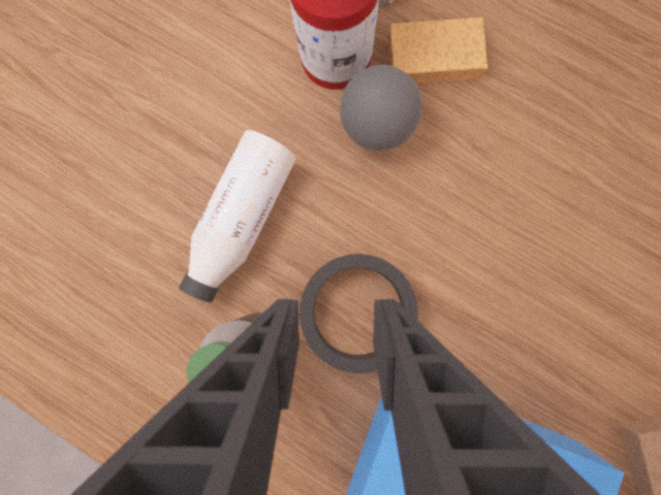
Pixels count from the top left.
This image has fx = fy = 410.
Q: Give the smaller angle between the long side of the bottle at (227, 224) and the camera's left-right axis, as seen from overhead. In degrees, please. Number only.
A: 64
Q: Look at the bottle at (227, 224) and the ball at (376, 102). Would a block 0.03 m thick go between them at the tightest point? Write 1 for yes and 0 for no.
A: 1
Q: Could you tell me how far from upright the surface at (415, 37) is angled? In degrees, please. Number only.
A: 90
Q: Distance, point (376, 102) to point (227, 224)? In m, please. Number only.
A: 0.15
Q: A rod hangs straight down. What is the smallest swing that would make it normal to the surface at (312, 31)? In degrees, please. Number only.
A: 90
